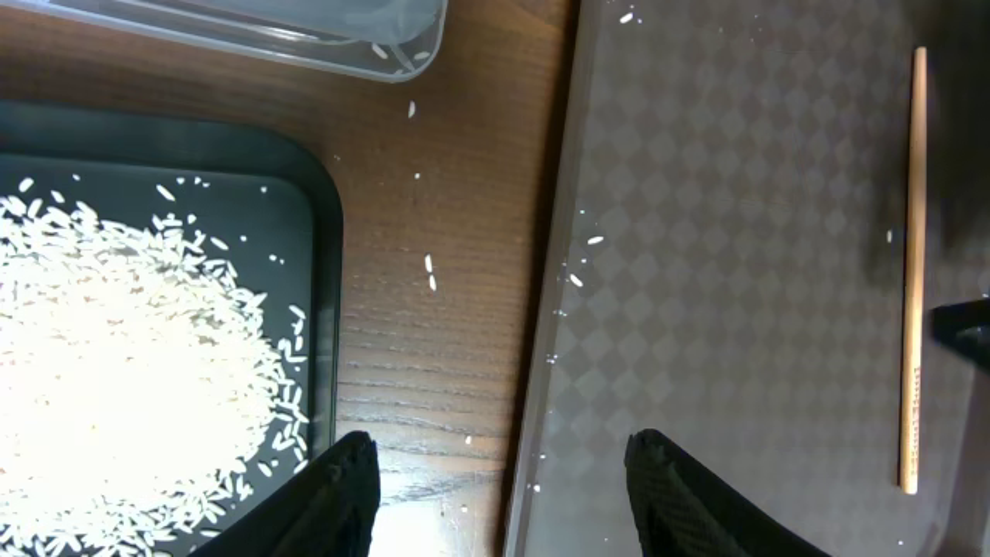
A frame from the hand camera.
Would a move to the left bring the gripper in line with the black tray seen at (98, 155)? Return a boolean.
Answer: true
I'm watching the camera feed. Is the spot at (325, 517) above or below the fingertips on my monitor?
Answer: below
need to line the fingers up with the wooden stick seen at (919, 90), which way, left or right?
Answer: right
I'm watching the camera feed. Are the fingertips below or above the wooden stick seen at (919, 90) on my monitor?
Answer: below
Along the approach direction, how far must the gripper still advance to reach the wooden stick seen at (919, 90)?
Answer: ~20.9 cm
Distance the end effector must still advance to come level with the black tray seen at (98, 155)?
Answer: ~9.0 cm
